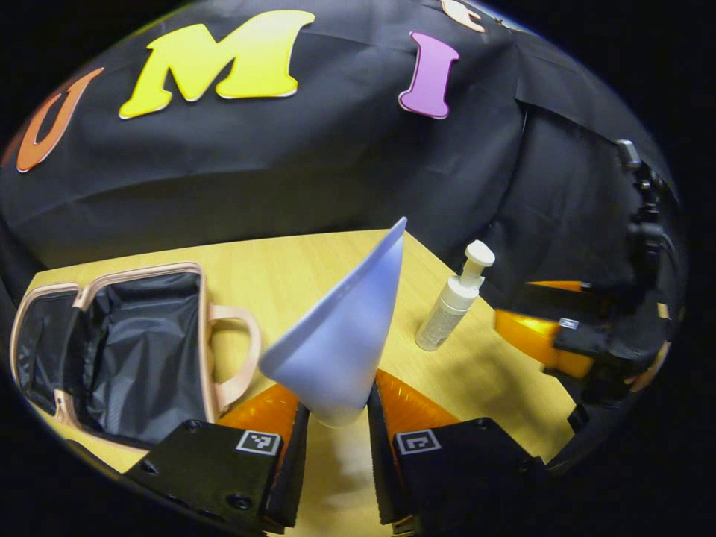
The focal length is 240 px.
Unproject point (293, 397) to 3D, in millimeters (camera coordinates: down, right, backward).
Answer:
(77, -33, -104)

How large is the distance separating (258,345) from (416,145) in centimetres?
52.6

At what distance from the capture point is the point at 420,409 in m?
0.09

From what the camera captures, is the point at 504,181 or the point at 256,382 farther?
the point at 504,181

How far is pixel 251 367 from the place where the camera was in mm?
202

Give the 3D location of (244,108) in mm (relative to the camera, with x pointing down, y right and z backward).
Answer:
(-309, -185, -276)

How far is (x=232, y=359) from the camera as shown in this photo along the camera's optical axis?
251 mm

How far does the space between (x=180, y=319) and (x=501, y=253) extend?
82.1 centimetres

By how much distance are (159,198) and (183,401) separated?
1.254ft

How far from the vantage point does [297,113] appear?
322mm

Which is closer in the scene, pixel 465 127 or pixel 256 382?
pixel 256 382

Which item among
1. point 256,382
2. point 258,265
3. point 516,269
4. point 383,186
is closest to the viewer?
point 256,382

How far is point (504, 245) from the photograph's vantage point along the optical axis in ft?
2.08

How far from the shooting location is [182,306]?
0.28 metres

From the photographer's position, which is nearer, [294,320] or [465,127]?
[294,320]

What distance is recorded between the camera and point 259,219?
1.435 feet

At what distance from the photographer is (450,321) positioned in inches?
10.87

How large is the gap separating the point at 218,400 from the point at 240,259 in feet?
1.01

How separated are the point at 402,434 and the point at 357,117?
500 millimetres

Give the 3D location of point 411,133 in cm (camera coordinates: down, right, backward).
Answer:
(-33.3, 12.1, -43.1)

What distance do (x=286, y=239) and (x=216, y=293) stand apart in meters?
0.21

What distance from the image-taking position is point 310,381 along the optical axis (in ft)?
0.24

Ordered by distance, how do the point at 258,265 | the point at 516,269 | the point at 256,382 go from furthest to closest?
the point at 516,269 → the point at 258,265 → the point at 256,382
